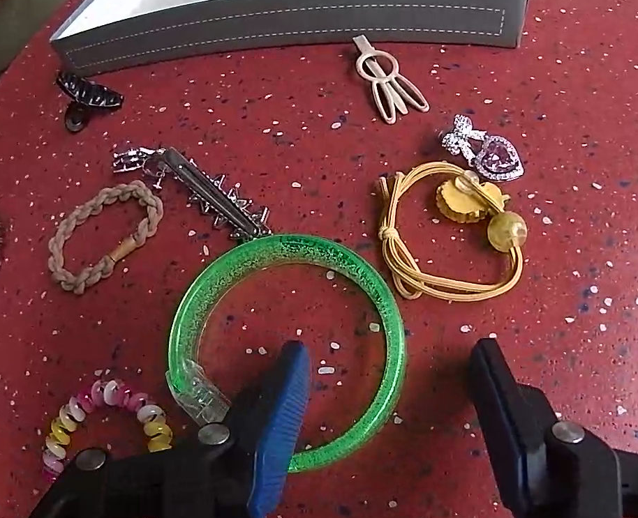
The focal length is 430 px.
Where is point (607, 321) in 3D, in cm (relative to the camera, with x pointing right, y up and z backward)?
(9.4, -2.2, -11.8)

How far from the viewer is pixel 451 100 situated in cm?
17.2

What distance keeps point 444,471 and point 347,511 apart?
1.22 inches

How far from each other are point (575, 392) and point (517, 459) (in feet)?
0.199

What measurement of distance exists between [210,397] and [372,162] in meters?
0.105

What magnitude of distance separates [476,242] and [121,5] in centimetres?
32.7

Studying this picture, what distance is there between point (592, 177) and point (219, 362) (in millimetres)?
157

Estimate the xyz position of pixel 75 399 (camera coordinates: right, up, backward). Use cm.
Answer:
(-9.3, -5.2, -13.6)

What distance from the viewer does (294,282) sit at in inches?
5.82

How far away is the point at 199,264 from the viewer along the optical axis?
0.159 metres

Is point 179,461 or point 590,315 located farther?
point 590,315

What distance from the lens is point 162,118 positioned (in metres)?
0.204

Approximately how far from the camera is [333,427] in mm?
123

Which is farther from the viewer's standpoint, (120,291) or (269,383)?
(120,291)

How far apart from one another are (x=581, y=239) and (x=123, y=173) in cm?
20.1

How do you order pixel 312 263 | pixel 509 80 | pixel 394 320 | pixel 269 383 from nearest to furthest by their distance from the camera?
pixel 269 383, pixel 394 320, pixel 312 263, pixel 509 80

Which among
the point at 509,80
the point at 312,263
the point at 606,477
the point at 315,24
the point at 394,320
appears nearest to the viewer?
the point at 606,477

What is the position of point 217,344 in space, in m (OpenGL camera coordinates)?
(-0.035, -0.029, -0.143)

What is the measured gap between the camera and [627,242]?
128 millimetres

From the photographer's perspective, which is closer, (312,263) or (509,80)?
(312,263)

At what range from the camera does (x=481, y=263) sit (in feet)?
0.450

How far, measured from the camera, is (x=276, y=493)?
79mm

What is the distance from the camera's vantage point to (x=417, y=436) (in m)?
0.117
